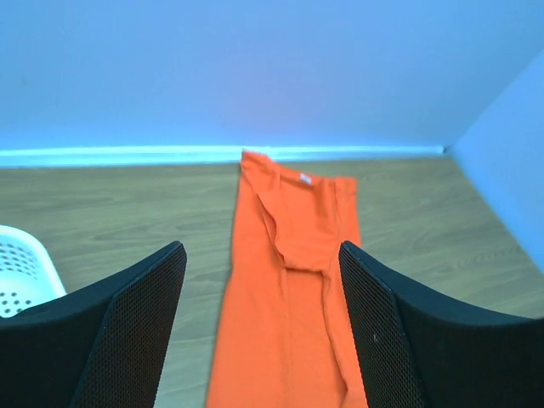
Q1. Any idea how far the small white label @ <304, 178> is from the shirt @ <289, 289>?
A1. 235 millimetres

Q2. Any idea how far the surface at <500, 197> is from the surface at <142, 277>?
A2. 943 millimetres

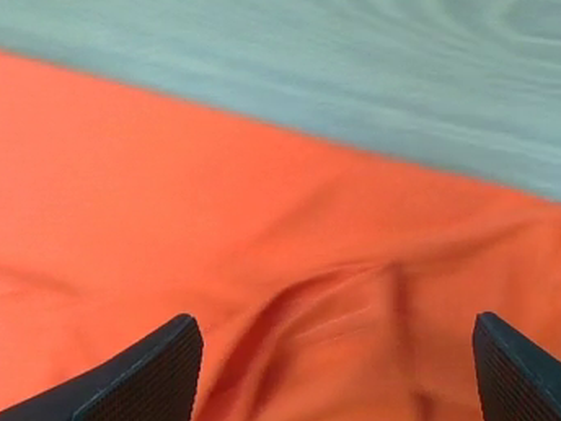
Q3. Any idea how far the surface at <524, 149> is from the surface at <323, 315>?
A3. 93 millimetres

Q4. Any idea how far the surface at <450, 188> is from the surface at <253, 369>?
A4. 98 millimetres

